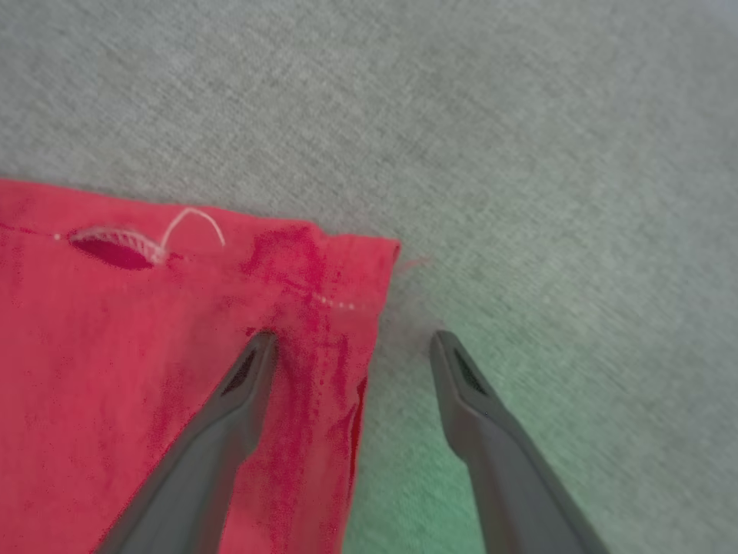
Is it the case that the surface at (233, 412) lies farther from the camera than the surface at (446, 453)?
no
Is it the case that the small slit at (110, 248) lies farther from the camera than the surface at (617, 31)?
no
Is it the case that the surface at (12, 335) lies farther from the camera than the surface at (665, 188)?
no
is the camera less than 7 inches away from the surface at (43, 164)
yes
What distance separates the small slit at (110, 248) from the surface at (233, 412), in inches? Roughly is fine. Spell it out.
two inches
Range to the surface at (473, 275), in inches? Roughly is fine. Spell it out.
four inches
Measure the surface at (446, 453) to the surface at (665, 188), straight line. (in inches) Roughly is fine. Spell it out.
four inches
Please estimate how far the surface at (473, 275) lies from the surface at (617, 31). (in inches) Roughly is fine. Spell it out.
four inches
